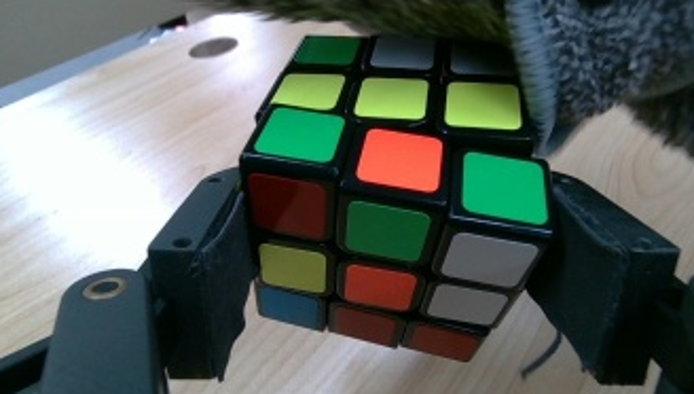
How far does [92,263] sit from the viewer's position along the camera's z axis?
234 millimetres

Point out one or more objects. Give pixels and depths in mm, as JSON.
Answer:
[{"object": "scrambled puzzle cube", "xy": [390, 193], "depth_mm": 81}]

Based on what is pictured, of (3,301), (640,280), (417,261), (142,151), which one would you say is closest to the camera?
(640,280)

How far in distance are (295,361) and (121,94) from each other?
31.6cm

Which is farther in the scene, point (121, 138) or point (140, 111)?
point (140, 111)

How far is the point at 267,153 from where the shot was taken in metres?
0.085

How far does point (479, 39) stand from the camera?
0.103m

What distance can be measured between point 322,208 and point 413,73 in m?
0.037

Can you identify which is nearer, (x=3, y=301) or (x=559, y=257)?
(x=559, y=257)

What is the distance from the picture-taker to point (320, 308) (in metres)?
0.106

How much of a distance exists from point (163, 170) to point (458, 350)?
242 millimetres

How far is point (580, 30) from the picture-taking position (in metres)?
0.087

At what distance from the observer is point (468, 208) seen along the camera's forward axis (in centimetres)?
8.1

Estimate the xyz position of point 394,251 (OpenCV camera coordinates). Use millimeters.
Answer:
(9, 10, 89)

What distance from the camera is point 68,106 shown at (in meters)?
0.386

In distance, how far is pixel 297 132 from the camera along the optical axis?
8.9 centimetres

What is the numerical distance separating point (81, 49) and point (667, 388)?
170.6 cm

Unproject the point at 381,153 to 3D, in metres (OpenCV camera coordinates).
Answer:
(0.006, -0.008, 0.087)
